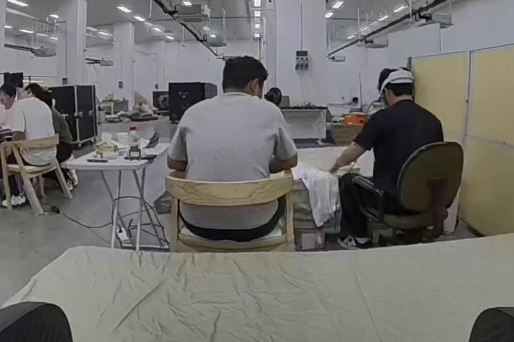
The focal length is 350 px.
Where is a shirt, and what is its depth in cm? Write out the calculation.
Position in the image: (402, 127)
Edge pixels: (373, 165), (424, 108)
Size in pixels = √((424 - 373)² + (165 - 108)²) = 76 px
Actual size ≈ 41.6 cm
Depth = focal length × actual size / size in pixels = 350 × 41.6 / 76 = 191.6 cm
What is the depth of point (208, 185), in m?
1.290
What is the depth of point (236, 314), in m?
0.828
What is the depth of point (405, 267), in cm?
104.7
